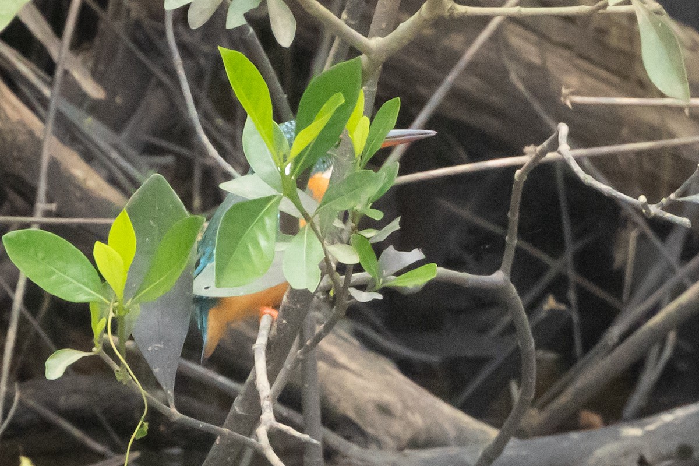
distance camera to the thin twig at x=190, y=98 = 20.7 inches
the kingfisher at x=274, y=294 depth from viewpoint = 22.6 inches
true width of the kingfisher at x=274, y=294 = 2.1 inches
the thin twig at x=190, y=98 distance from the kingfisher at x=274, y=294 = 4.6 inches
